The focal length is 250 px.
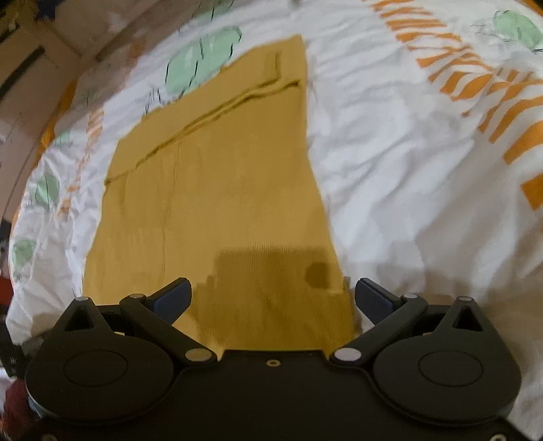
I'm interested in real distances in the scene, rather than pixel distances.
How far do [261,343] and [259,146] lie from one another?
0.182 metres

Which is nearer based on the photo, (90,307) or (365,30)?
(90,307)

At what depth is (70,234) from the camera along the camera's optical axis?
0.411 meters

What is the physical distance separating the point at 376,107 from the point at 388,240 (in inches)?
5.37

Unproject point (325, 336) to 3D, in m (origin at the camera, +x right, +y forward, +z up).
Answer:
(0.034, 0.153, -0.075)

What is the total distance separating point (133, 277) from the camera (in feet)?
0.855

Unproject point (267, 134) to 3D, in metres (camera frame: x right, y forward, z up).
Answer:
(-0.007, 0.251, 0.092)

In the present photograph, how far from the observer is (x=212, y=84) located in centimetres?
36.1

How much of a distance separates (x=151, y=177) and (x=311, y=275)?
278 millimetres

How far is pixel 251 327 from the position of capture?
175 millimetres

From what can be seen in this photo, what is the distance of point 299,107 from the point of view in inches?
9.83

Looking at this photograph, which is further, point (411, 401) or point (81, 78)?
point (81, 78)

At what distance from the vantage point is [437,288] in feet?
0.385

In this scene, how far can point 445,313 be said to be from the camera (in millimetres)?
73

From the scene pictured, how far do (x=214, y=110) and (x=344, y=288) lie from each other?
11.36 inches

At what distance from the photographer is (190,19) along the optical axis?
669mm

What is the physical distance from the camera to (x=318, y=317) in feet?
0.523

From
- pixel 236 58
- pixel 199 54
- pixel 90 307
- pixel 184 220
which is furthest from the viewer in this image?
pixel 199 54

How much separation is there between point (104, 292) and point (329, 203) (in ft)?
0.994

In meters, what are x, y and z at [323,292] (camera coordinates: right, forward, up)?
(0.033, 0.165, -0.047)

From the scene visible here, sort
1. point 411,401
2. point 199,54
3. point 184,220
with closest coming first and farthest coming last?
point 411,401 < point 184,220 < point 199,54

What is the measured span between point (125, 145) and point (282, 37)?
363 millimetres

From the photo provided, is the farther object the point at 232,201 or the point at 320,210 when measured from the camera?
the point at 232,201
